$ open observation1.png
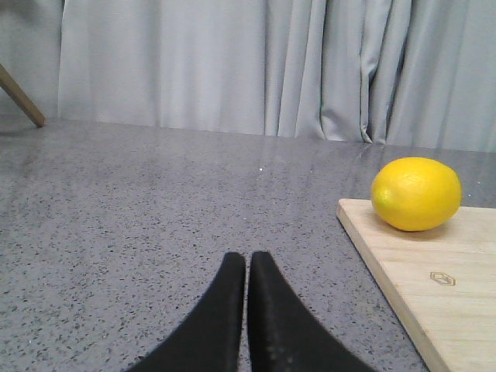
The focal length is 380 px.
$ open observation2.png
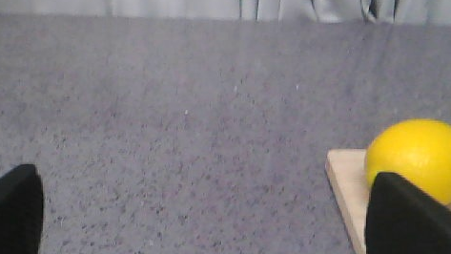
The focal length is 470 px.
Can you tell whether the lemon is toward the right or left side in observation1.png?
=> right
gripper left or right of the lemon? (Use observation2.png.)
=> left
